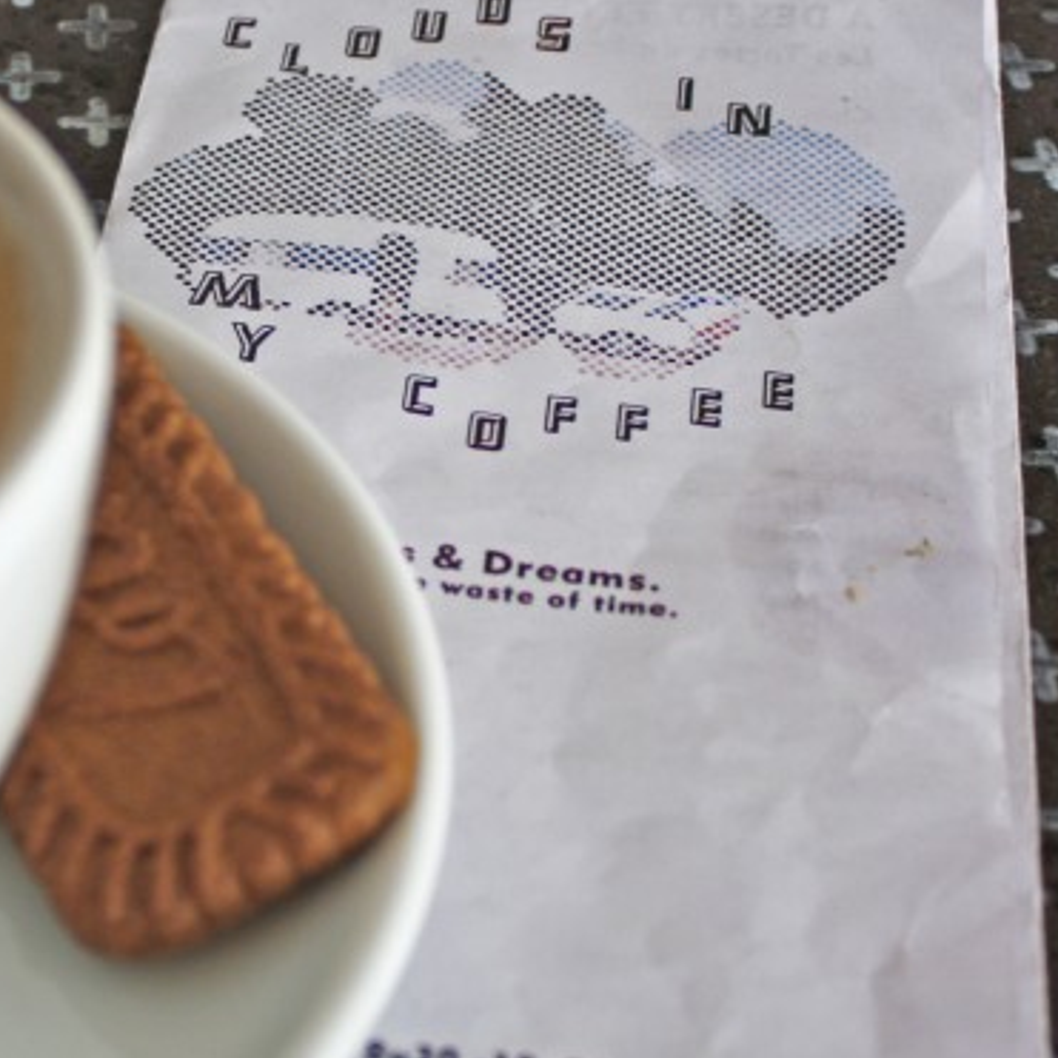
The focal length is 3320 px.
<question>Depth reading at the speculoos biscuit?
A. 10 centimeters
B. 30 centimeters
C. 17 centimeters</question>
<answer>B</answer>
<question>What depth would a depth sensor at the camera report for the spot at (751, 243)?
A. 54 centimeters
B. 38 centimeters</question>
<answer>B</answer>
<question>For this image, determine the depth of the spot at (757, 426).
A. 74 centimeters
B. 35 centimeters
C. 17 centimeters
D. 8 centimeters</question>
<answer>B</answer>
